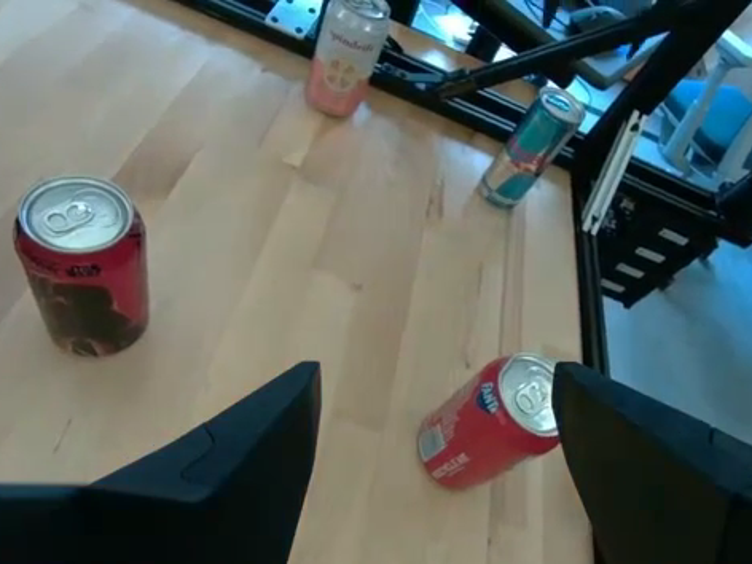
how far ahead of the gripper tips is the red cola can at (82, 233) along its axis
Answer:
About 6.7 inches
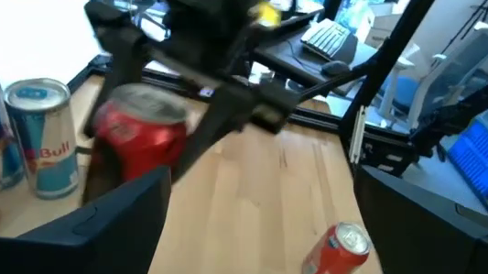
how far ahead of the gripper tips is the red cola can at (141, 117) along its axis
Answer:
About 2.8 inches
